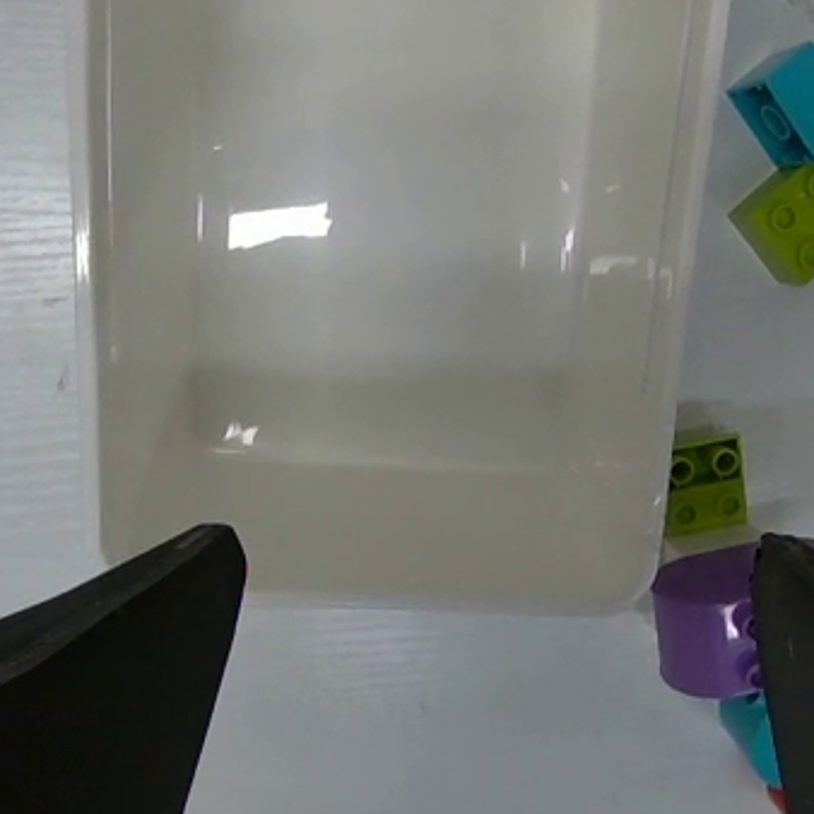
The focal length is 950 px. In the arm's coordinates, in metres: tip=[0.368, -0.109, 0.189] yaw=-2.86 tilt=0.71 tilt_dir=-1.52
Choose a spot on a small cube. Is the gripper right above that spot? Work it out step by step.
Small cube: pixel (803, 215)
Where the gripper would land: (407, 394)
Gap right in the image ~ 0.129 m
Gap up in the image ~ 0.060 m
Image right, in the arm's axes = (cos(yaw), sin(yaw)) = (cos(-2.86), sin(-2.86)) = (-0.961, -0.278)
Image up, in the arm's axes = (-sin(yaw), cos(yaw)) = (0.278, -0.961)
Move = gap right * image right + gap up * image up = 0.129 * (-0.961, -0.278) + 0.060 * (0.278, -0.961) = (-0.107, -0.094) m
Goal = tip + move = (0.368, -0.109) + (-0.107, -0.094) = (0.261, -0.203) m
Length of the move = sqrt((-0.107)**2 + (-0.094)**2) = 0.142 m
Lined up (within 0.02 m)? 0.142 >= 0.02, so no
